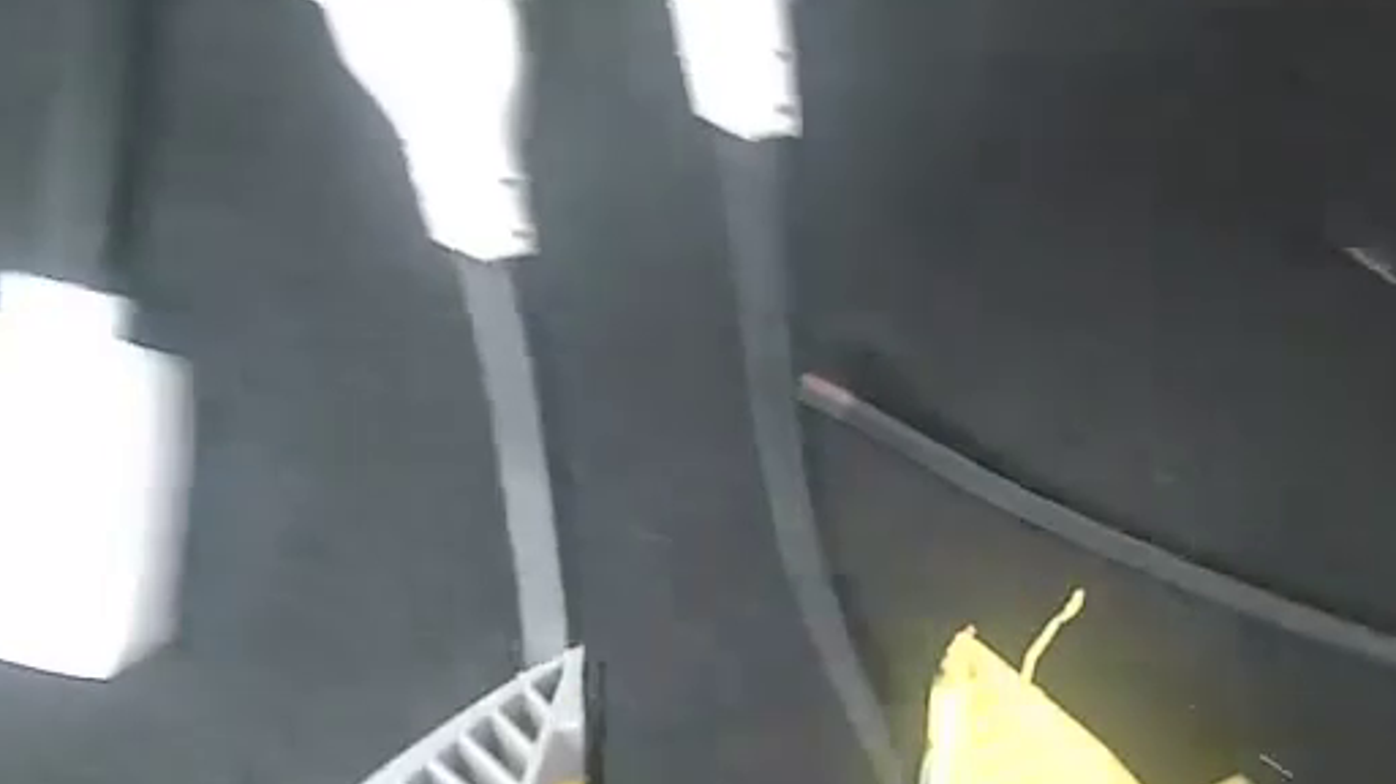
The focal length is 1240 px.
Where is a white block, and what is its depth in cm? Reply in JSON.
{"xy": [42, 434], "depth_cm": 17.3}
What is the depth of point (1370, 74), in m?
0.175
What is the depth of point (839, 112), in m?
0.178
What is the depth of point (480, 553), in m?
0.197
